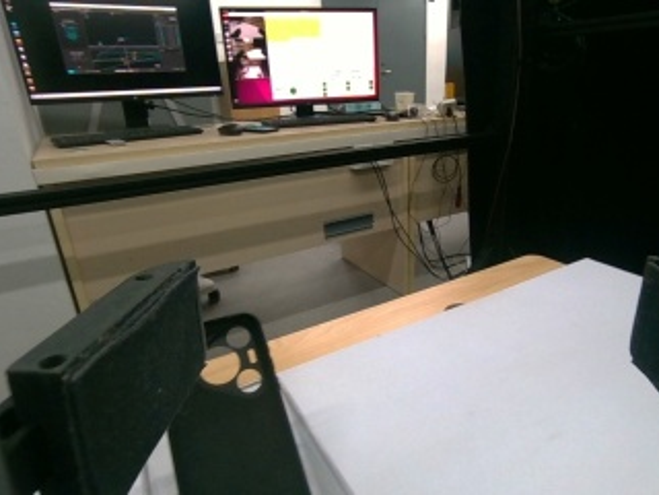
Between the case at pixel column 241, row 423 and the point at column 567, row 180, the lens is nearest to the case at pixel column 241, row 423.
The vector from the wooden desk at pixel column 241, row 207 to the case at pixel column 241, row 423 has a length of 124 centimeters.
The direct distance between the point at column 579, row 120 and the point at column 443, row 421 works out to 141 centimeters.
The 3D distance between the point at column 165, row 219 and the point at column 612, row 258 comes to 146 centimeters.
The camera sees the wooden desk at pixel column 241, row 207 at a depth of 151 centimeters.
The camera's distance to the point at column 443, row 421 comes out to 39 centimeters.
